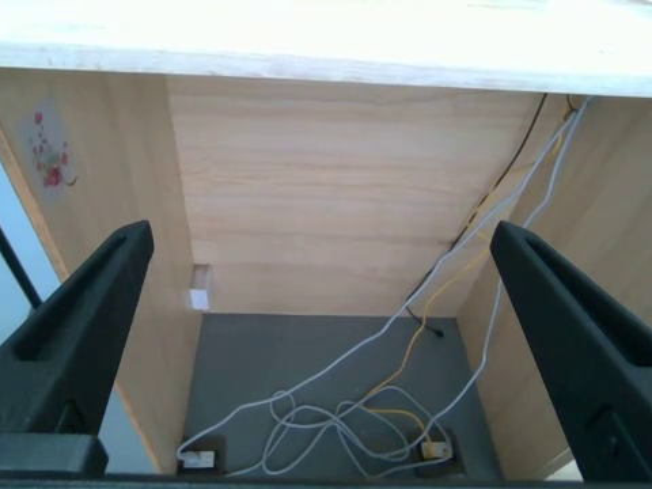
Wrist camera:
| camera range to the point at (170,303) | 86.3 centimetres |
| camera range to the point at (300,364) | 118.7 centimetres |
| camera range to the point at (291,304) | 127.1 centimetres |
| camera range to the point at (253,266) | 115.1 centimetres |
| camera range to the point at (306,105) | 83.9 centimetres |
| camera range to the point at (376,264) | 116.6 centimetres |
